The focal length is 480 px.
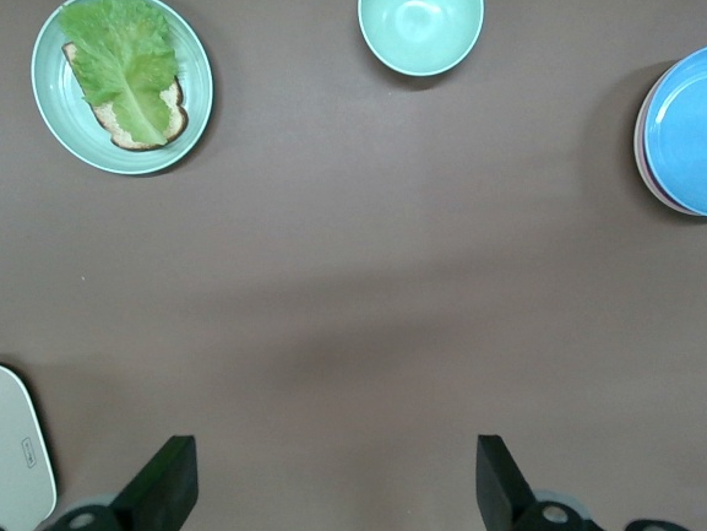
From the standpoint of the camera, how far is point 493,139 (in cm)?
57.6

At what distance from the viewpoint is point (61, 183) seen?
1.912 feet

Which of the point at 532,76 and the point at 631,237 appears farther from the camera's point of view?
the point at 631,237

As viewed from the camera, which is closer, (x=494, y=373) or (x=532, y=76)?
(x=532, y=76)

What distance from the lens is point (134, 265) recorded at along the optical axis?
0.60m

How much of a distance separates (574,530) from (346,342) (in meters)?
0.53

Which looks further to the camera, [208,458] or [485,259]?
[208,458]

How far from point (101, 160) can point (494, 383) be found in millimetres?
566

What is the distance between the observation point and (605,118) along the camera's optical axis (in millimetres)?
573

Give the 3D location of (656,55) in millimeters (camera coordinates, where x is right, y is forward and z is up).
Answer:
(367, 560, 254)

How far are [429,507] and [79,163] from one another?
0.64m

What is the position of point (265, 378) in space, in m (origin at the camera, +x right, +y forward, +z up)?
(-0.116, 0.629, -0.149)

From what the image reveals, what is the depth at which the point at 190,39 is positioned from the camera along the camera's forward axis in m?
0.54

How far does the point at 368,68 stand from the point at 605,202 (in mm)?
342

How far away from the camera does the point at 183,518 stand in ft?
0.46

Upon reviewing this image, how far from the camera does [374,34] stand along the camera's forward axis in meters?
0.53

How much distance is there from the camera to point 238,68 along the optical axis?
0.56m

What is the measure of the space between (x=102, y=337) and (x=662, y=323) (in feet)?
2.42

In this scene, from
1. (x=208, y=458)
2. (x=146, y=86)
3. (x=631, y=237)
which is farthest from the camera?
(x=208, y=458)

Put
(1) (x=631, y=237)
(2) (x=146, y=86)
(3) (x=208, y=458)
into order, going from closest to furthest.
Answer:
(2) (x=146, y=86), (1) (x=631, y=237), (3) (x=208, y=458)

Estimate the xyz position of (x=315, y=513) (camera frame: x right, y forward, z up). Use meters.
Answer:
(-0.053, 0.666, -0.348)

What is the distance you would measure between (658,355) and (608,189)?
240 millimetres

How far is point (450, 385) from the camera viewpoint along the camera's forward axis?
632 millimetres
